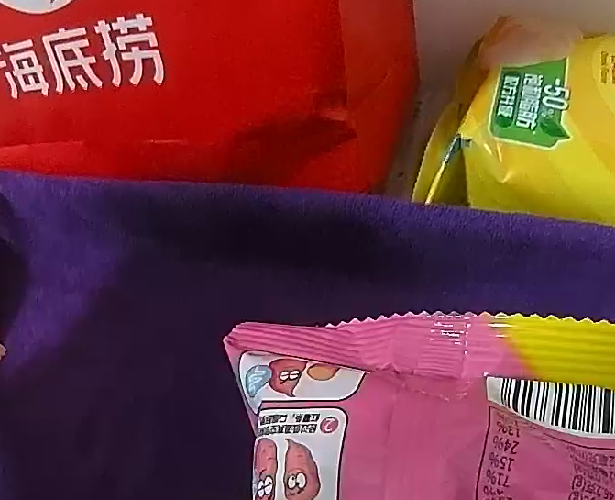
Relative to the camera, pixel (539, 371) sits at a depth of 9 centimeters.
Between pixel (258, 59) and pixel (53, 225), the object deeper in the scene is pixel (53, 225).
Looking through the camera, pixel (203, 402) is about 19 centimeters away.
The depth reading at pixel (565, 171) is 18 centimeters.
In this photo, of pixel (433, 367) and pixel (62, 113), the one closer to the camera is pixel (433, 367).
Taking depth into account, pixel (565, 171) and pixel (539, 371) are 11 centimeters apart.
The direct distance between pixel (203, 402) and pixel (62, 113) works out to 13 centimeters.
